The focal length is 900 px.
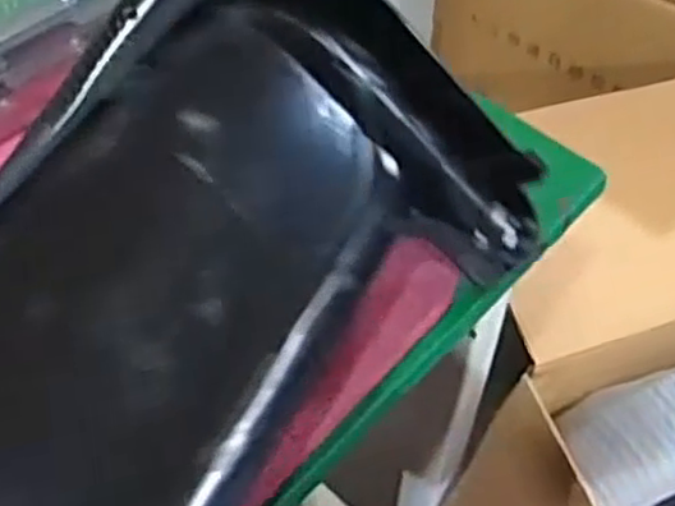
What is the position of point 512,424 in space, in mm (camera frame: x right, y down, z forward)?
(144, 138, 756)

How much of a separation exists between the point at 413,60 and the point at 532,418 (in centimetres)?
40.1

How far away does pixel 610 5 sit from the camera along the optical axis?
3.624 feet

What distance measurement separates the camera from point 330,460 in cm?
42.6

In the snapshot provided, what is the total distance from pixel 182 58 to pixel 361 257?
12.1 cm

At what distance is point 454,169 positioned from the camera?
44.0 centimetres

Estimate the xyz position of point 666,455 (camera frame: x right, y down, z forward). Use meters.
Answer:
(0.270, 0.163, 0.751)

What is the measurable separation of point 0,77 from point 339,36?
210mm

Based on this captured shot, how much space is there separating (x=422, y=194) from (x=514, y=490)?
0.399 metres

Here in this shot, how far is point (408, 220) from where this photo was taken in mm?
444

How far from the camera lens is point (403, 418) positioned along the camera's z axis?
940mm

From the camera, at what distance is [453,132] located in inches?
17.12

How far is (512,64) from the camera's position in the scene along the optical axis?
1263 mm

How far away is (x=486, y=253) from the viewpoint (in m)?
0.456

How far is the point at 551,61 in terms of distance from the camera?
1.221 meters

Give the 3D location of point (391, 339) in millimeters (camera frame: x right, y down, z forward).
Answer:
(27, 41, 450)
